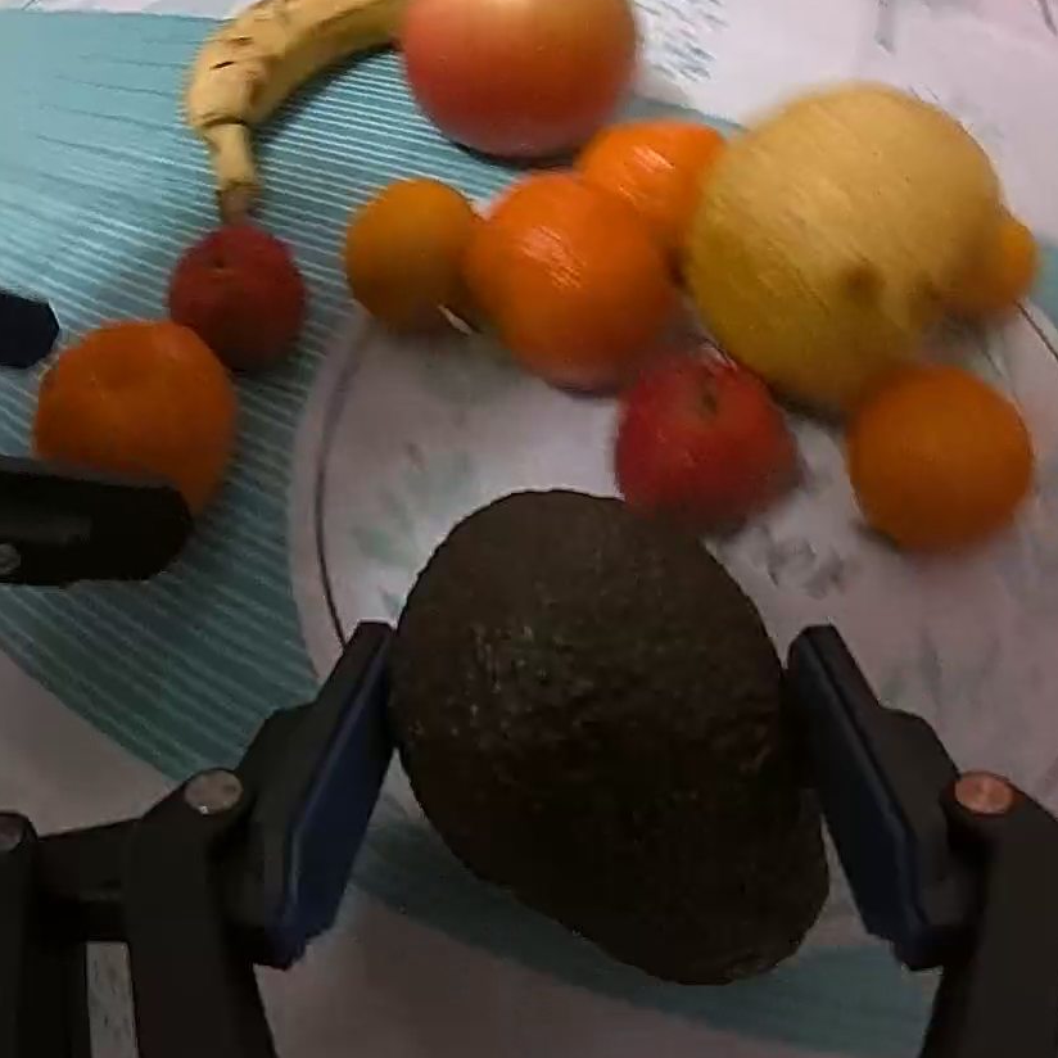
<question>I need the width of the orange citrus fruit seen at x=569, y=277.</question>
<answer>Around 1.7 inches</answer>
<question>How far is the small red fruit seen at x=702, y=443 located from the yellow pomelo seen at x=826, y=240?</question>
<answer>Around 1.7 inches</answer>
